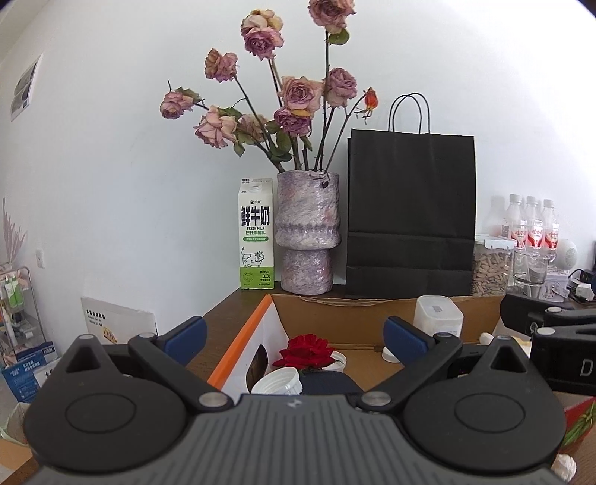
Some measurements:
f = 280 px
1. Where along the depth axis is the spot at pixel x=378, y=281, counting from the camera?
About 0.515 m
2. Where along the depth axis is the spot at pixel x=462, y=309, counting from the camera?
About 0.310 m
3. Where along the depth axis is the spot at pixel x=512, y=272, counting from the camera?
About 0.456 m
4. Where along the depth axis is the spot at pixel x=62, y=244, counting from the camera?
About 0.858 m
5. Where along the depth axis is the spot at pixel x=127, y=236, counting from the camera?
About 0.763 m
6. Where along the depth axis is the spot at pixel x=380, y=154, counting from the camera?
About 0.494 m
